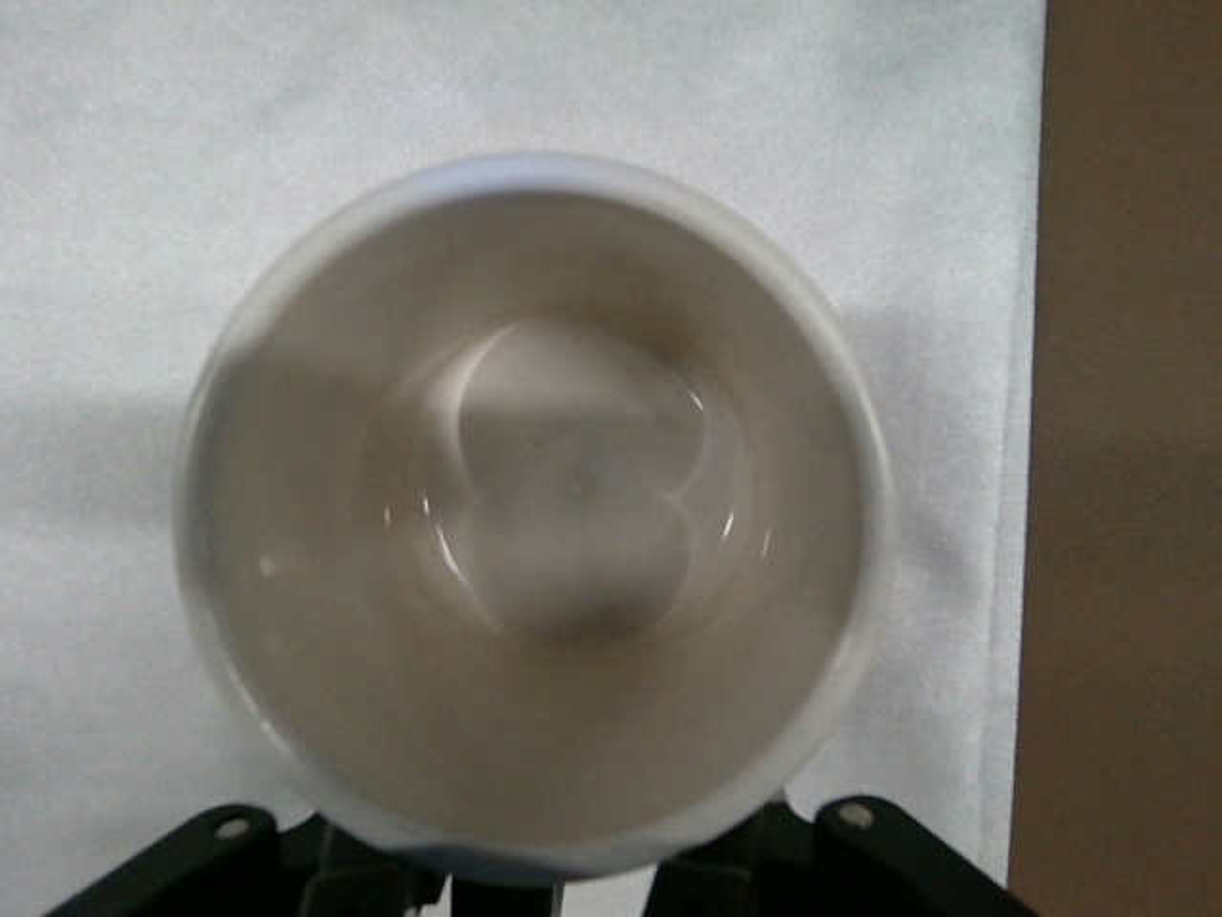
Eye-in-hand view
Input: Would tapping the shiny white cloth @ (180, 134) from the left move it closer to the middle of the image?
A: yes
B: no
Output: A
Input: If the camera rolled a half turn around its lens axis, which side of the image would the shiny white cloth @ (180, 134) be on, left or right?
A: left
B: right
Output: B
